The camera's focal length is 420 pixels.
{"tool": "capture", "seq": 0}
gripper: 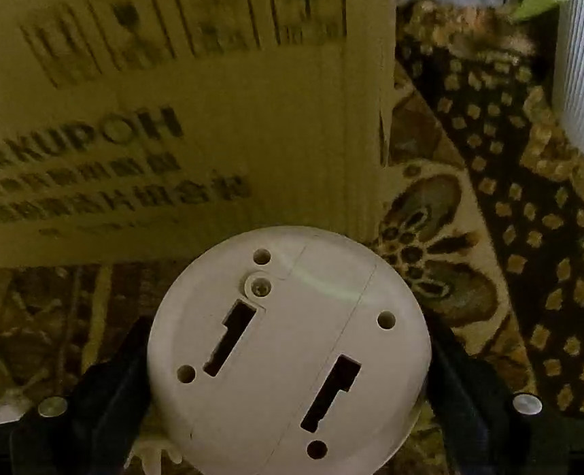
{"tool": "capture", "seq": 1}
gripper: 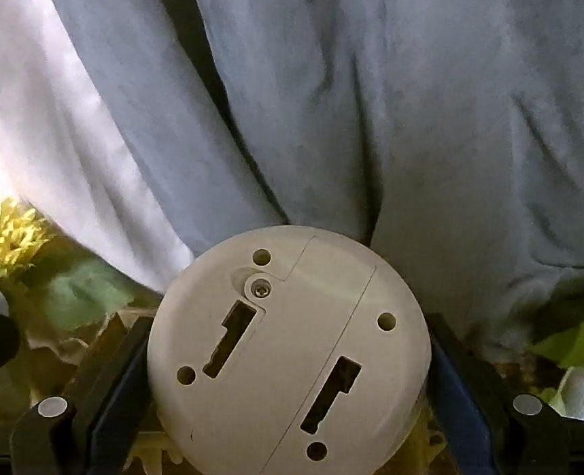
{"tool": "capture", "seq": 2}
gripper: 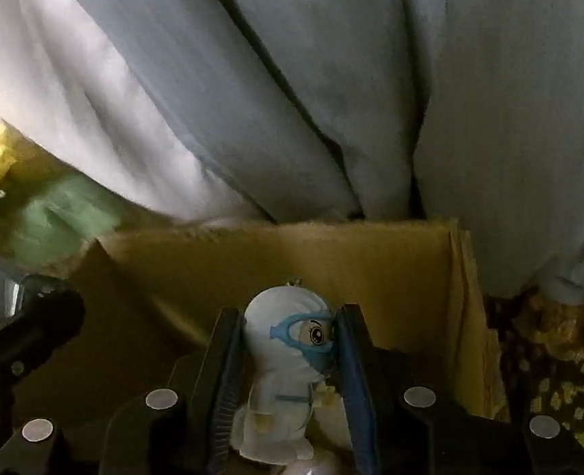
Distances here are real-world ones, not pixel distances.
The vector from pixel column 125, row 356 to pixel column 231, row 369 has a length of 22.2cm.
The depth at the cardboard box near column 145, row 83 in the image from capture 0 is 10.1cm.
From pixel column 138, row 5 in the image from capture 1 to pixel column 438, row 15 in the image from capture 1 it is 16.7cm.
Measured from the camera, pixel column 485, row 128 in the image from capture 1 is 21.1cm away.
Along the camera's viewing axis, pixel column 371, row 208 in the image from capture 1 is 31.5cm out.
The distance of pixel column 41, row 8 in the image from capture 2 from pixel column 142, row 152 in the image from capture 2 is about 14.7cm.
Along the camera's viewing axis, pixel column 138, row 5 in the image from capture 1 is 20.6cm out.
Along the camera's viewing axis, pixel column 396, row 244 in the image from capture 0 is 18.4cm out.
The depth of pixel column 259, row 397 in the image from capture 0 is 8.5cm.
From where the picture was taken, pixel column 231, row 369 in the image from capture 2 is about 9.5cm away.
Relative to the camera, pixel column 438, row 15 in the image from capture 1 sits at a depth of 17.5cm.
